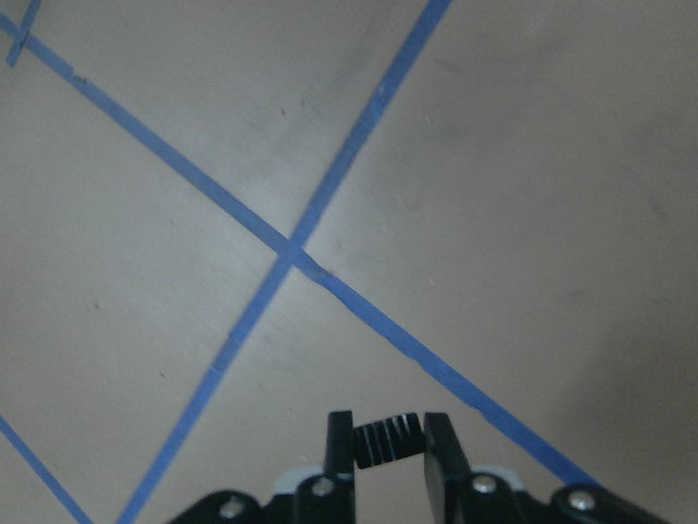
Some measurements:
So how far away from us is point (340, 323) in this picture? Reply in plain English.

0.266 m from the camera.

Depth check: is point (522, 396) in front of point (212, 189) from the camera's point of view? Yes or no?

yes

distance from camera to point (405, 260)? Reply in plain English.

Looks like 0.252 m.

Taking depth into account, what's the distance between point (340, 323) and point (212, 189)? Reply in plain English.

Around 0.108 m.

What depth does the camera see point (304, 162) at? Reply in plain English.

That's 0.268 m.

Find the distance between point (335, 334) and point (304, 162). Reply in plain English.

Roughly 0.092 m in a straight line.

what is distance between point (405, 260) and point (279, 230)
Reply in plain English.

Estimated: 0.072 m.

